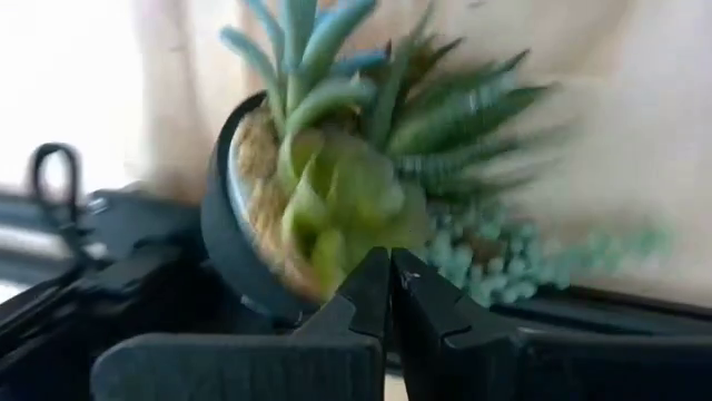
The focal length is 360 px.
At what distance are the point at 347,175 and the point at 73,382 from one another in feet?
0.405

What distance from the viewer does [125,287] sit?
0.181 m

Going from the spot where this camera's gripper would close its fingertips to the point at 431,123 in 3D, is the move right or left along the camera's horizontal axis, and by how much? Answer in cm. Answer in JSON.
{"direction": "right", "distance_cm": 2.2}

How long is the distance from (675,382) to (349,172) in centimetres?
10.9

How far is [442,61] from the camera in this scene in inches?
6.57

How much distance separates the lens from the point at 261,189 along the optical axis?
0.138 metres

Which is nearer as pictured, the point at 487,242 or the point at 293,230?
the point at 293,230

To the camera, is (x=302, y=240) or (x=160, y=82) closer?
(x=302, y=240)

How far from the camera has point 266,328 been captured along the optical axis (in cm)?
21.2

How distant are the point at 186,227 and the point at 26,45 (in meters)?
0.154

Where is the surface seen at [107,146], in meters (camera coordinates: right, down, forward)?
(-0.167, -0.038, 0.238)

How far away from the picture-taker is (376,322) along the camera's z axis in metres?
0.063

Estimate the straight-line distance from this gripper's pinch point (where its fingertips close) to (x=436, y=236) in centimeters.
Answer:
7.0

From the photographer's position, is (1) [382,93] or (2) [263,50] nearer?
(1) [382,93]

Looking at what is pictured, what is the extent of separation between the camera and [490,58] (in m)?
0.161

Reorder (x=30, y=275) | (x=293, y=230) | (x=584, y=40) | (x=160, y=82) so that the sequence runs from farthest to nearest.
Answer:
(x=30, y=275) > (x=160, y=82) > (x=584, y=40) > (x=293, y=230)

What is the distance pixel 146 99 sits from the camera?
21.6 cm

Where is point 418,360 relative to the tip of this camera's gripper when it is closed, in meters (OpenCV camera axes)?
(0.003, 0.013, -0.035)

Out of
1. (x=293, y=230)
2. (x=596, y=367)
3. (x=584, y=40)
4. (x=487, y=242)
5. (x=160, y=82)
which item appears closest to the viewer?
(x=596, y=367)

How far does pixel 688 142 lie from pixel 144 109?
0.283 m

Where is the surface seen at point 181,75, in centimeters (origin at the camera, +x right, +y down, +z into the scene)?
(-10.1, -7.3, 20.4)

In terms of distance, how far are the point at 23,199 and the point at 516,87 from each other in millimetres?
351

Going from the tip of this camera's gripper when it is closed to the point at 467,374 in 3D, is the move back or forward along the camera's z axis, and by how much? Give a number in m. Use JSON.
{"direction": "back", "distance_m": 0.058}

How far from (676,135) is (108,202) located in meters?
0.307

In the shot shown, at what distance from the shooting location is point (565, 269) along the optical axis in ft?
0.608

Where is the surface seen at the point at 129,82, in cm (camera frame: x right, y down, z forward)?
(-13.8, -7.3, 21.5)

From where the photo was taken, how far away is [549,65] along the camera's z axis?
0.513 feet
